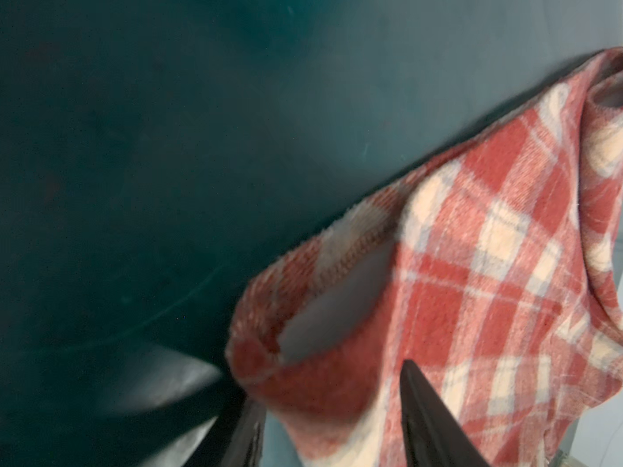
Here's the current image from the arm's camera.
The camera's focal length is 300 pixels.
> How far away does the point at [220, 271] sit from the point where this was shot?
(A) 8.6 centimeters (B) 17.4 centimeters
(A)
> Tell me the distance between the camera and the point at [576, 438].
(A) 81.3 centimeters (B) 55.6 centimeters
(B)
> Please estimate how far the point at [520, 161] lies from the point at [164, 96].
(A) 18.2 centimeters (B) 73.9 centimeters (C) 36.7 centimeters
(A)
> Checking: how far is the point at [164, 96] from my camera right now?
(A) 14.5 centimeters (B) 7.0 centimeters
(B)
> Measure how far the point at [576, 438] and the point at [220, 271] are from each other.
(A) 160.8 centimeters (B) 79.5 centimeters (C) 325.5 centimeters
(B)
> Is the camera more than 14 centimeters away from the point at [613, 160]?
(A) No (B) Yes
(B)
